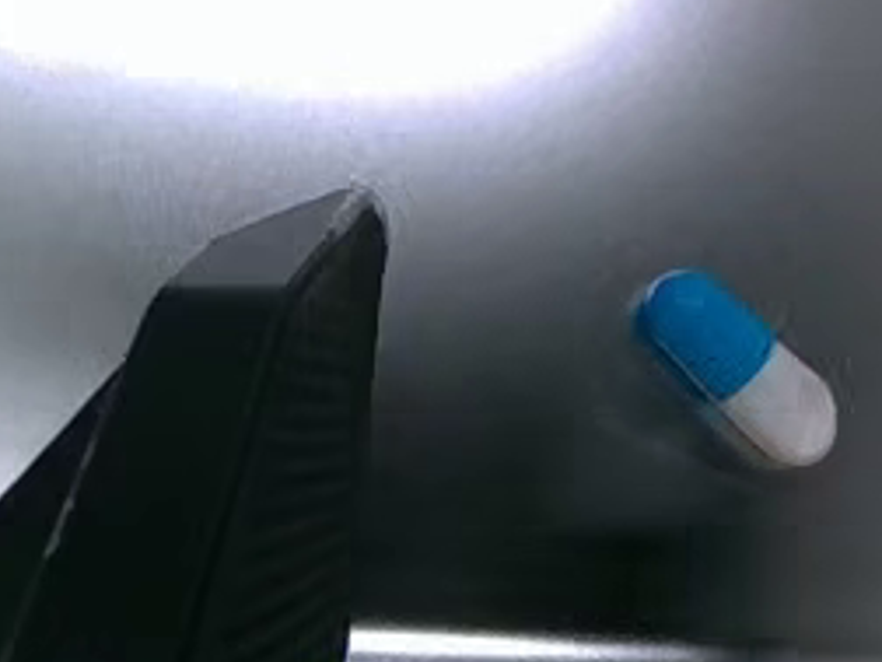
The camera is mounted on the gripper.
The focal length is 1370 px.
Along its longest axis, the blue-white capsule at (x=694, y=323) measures 2.1 centimeters.
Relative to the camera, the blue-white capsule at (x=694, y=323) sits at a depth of 12.1 centimeters.
